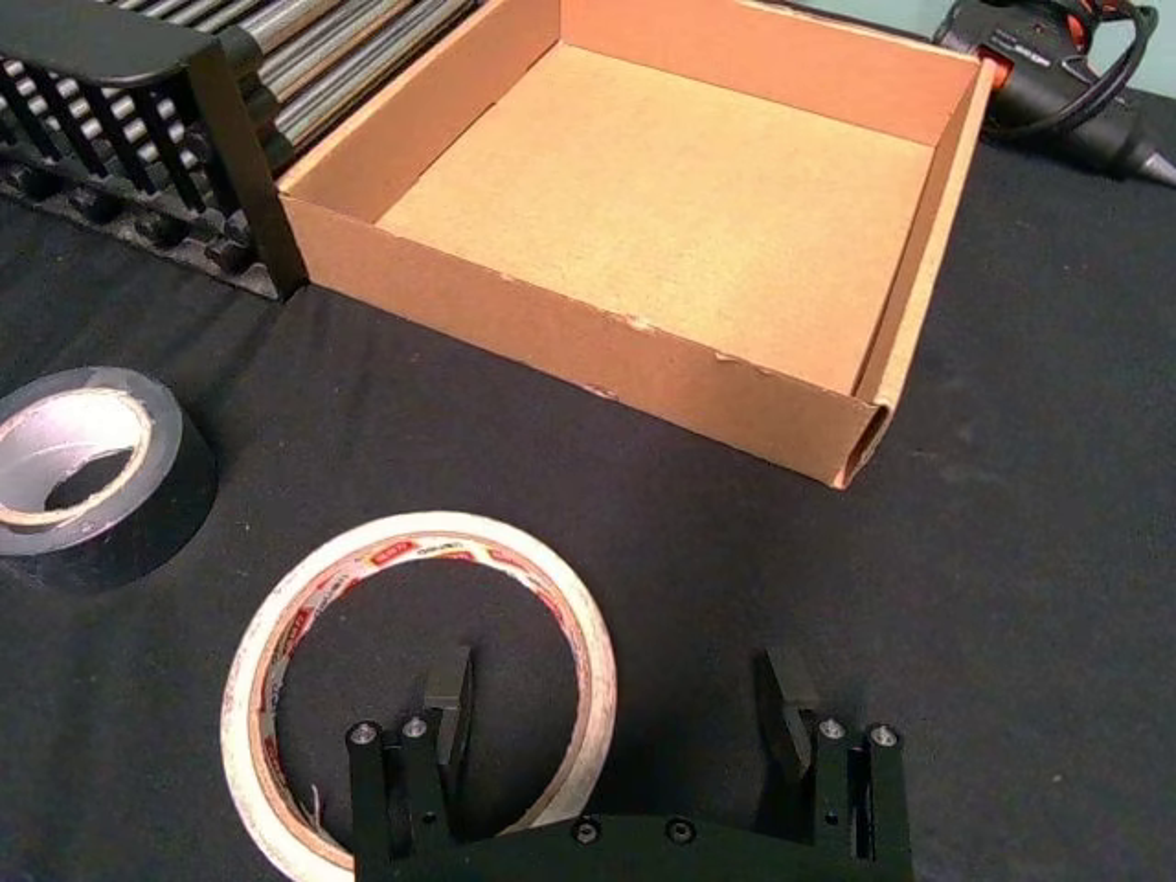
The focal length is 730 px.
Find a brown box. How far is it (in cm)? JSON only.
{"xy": [680, 206], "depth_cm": 28.8}
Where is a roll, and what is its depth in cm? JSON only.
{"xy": [116, 528], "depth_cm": 17.5}
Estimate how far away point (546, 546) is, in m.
0.198
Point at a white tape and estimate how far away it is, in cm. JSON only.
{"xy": [287, 836], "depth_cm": 15.2}
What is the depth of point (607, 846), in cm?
12.0
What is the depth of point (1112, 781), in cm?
17.2
